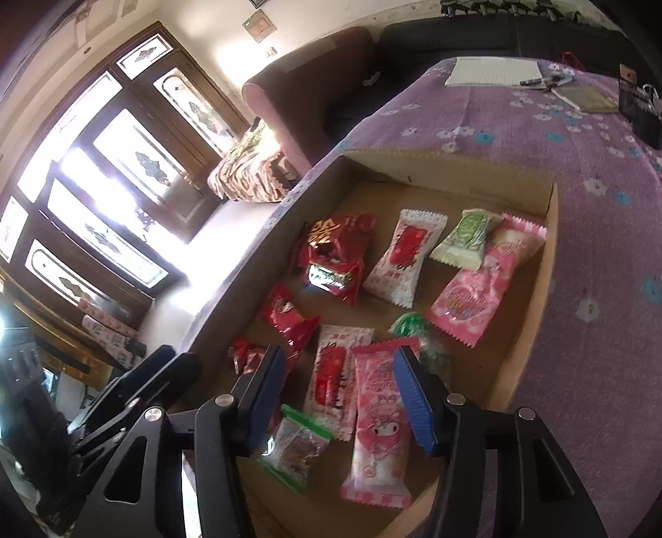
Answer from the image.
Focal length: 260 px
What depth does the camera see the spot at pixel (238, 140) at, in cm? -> It's roughly 266cm from the lens.
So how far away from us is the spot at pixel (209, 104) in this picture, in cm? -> Around 220cm.
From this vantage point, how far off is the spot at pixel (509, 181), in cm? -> Roughly 14cm from the viewpoint.
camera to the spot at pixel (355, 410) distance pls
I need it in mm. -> Around 134mm.
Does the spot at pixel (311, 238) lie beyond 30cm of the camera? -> no
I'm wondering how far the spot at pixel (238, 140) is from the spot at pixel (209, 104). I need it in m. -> My estimate is 0.66m.
